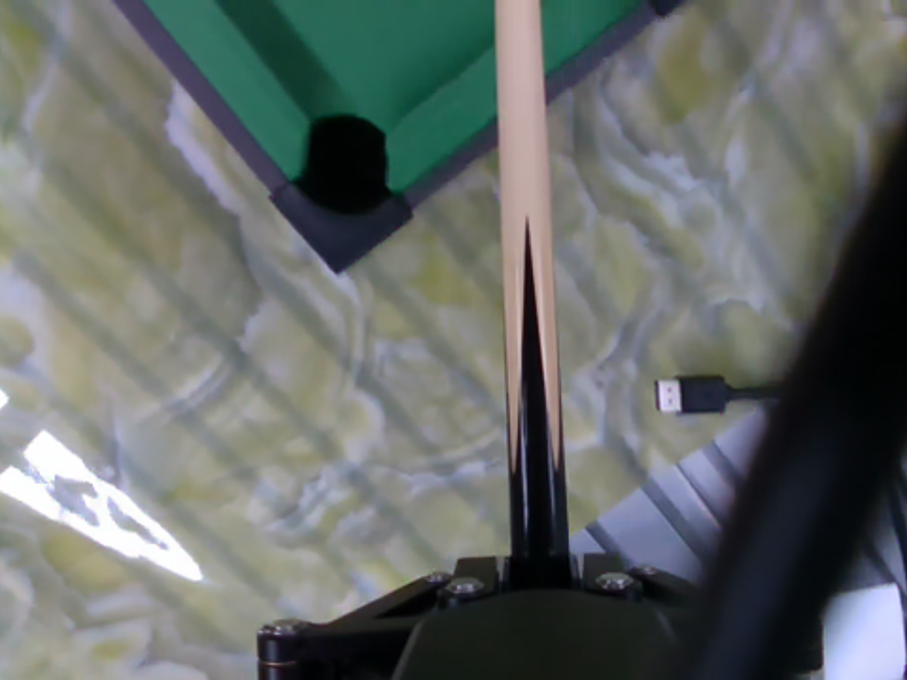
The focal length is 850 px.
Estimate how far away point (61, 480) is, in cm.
42.8
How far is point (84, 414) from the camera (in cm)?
41.7
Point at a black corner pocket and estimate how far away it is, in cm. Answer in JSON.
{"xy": [342, 180], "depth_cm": 33.2}
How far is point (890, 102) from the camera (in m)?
0.418
